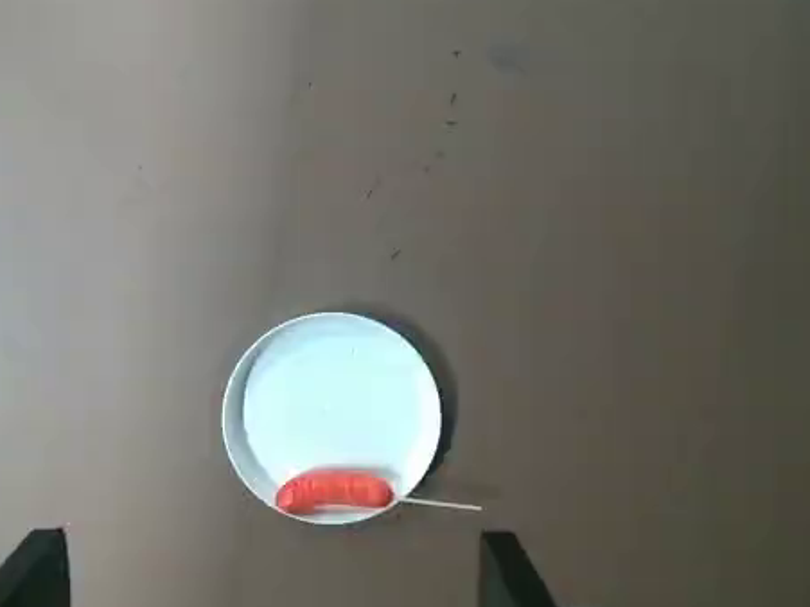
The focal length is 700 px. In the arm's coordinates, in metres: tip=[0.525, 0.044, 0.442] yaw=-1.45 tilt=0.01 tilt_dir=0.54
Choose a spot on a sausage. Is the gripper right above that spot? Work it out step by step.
Sausage: at (333, 487)
Spot straight below the gripper: (311, 305)
Offset right in the image ≈ 0.016 m
Offset up in the image ≈ -0.151 m
Image right, in the arm's axes = (cos(yaw), sin(yaw)) = (cos(-1.45), sin(-1.45)) = (0.121, -0.993)
Image up, in the arm's axes = (-sin(yaw), cos(yaw)) = (0.993, 0.121)
Move = offset right × image right + offset up × image up = 0.016 × (0.121, -0.993) + (-0.151) × (0.993, 0.121) = (-0.148, -0.034) m
Target = tip + move = (0.525, 0.044) + (-0.148, -0.034) = (0.377, 0.010) m
Distance to move = √((-0.148)² + (-0.034)²) = 0.152 m
Lined up (within 0.02 m)? 0.152 ≥ 0.02, so no
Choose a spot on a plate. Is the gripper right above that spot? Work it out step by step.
Plate: at (333, 390)
Spot straight below the gripper: (311, 305)
Offset right in the image ≈ 0.017 m
Offset up in the image ≈ -0.073 m
Image right, in the arm's axes = (cos(yaw), sin(yaw)) = (cos(-1.45), sin(-1.45)) = (0.121, -0.993)
Image up, in the arm's axes = (-sin(yaw), cos(yaw)) = (0.993, 0.121)
Move = offset right × image right + offset up × image up = 0.017 × (0.121, -0.993) + (-0.073) × (0.993, 0.121) = (-0.070, -0.026) m
Target = tip + move = (0.525, 0.044) + (-0.070, -0.026) = (0.455, 0.018) m
Distance to move = √((-0.070)² + (-0.026)²) = 0.075 m
Lined up (within 0.02 m)? 0.075 ≥ 0.02, so no
